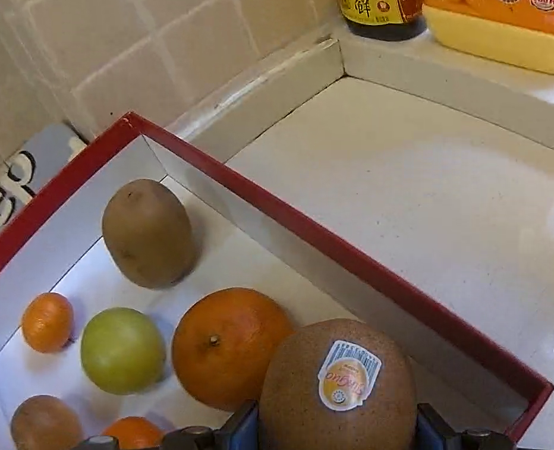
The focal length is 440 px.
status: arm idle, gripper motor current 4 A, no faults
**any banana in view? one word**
No

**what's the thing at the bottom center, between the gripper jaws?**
a brown kiwi-like fruit with a sticker

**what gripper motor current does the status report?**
4 A

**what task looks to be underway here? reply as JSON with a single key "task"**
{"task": "picking up or placing fruit in a box"}

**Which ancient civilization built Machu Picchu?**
Machu Picchu was built by the Inca.

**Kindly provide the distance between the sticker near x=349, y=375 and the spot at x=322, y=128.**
About 30.8 centimetres apart.

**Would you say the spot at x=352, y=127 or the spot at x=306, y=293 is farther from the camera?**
Farther: the spot at x=352, y=127

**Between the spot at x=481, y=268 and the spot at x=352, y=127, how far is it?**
I get 17.8 centimetres.

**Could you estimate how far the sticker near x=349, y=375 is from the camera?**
Around 10.6 centimetres.

